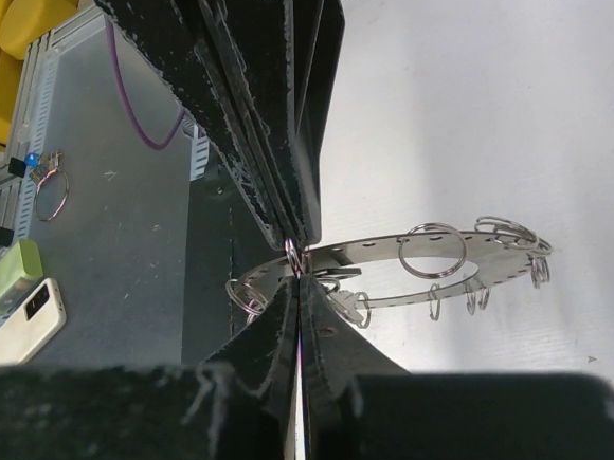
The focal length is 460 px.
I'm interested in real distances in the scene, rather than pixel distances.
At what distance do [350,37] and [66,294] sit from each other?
1.606 ft

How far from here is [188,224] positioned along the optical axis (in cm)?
53.1

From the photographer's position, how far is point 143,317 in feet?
1.721

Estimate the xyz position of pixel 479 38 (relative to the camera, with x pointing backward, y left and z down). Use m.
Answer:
(-0.419, -0.158, -0.176)

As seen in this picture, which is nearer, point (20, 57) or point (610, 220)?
point (610, 220)

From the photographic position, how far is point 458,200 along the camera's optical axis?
383 mm

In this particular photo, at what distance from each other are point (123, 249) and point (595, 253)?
50.7cm

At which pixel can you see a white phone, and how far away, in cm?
[29,319], 61.5 cm

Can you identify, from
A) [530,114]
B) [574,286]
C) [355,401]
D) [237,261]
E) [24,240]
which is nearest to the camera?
[355,401]

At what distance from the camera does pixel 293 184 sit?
0.429ft

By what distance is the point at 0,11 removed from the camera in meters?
2.174

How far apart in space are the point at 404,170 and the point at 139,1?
1.116ft

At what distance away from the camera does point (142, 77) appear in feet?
2.195

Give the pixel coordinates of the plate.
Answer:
(488, 253)

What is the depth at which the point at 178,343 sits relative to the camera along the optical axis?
48.8cm

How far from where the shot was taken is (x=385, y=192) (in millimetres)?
419

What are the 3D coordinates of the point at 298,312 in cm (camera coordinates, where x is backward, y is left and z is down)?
(-11.2, 0.2, 2.0)

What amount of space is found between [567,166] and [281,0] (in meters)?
0.322

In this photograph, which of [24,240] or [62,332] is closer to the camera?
[62,332]
